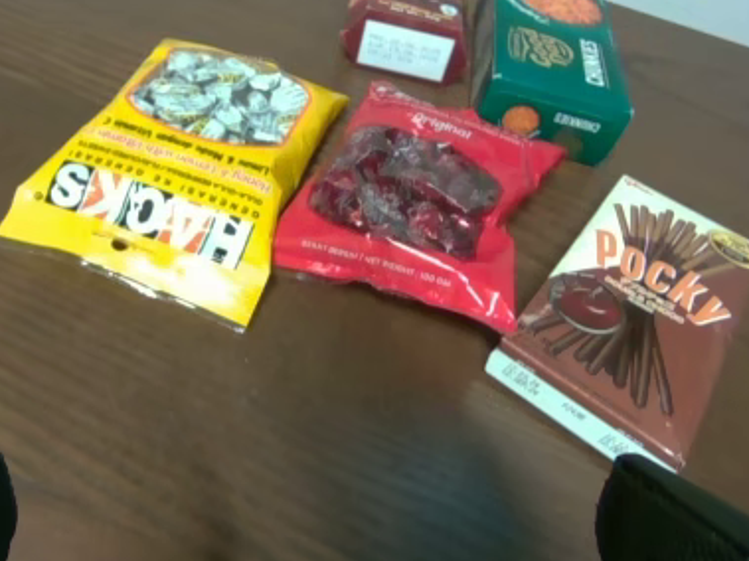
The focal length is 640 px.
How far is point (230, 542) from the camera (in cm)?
20.6
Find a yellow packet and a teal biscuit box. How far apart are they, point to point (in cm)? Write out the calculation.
Yellow packet: pixel (163, 190), depth ≈ 27.3 cm
Teal biscuit box: pixel (548, 76), depth ≈ 35.1 cm
Offset in the image plane ≈ 20.7 cm
Depth offset = 35.1 - 27.3 = 7.8 cm
Total distance = √(offset in the image plane² + depth offset²) = √(20.7² + 7.8²) = 22.1 cm
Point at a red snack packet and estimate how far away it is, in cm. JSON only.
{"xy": [390, 224], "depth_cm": 27.4}
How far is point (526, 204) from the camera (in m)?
0.34
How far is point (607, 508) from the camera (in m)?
0.09
